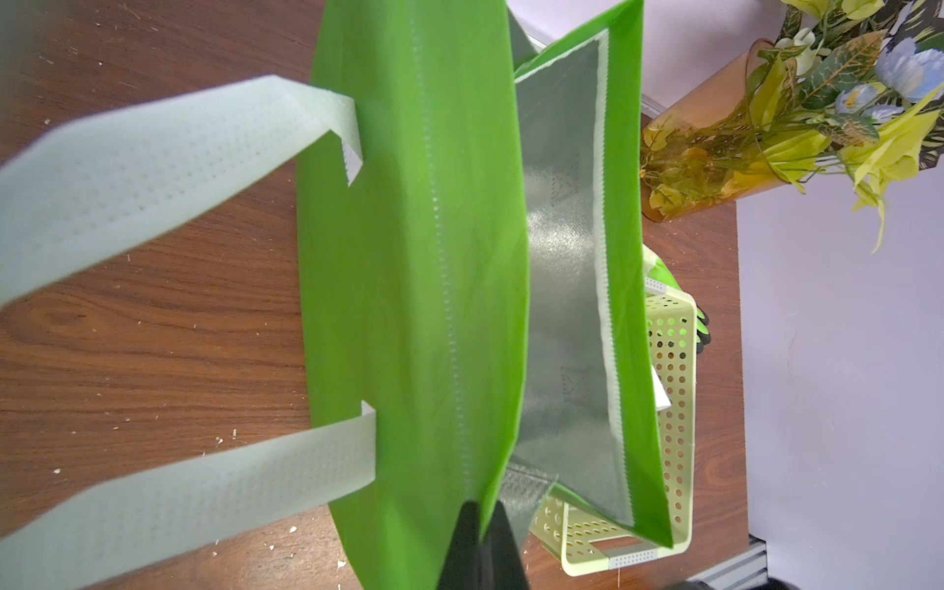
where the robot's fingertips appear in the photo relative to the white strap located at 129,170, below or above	below
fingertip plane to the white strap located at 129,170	1.8 centimetres
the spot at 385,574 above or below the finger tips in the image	below
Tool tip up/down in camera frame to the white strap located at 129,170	up
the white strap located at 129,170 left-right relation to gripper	left
